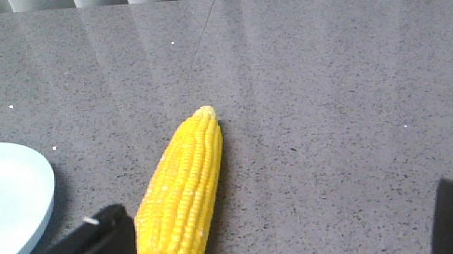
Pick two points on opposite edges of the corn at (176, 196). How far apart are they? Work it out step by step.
Actual size ≈ 4.9 cm
Endpoints: (147, 189), (214, 205)
Size in the image = √((214 - 147)² + (205 - 189)²) = 69 px
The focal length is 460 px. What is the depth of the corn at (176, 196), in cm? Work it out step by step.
Depth = focal length · actual size / size in the image = 460 · 4.9 / 69 = 32.7 cm
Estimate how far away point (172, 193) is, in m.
0.318
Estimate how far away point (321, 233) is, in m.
0.338
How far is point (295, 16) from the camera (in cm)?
63.4
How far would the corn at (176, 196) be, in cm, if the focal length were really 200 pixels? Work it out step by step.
Depth = focal length · actual size / size in the image = 200 · 4.9 / 69 = 14.2 cm
